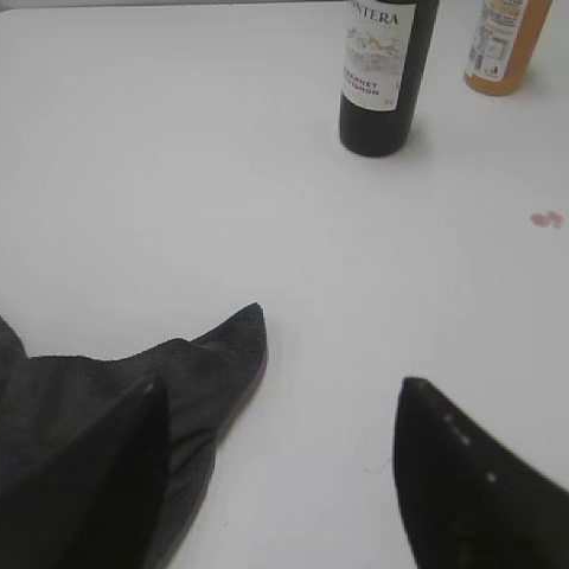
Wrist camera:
Q1. In the wrist-mounted camera's picture, how far above or below the tool's aim does the white label @ (378, 34) appear, in centimetres? Return JSON. Use signs: + is up.
A1. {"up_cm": 8.1}

Q2. How far must you still advance to be level with the white label @ (378, 34), in centimetres? Return JSON.
A2. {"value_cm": 29.7}

Q3. what's the side-to-side gap from the fingers to the white label @ (378, 34)
In centimetres, please. Return JSON. Count right as positive.
A3. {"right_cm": 6.5}

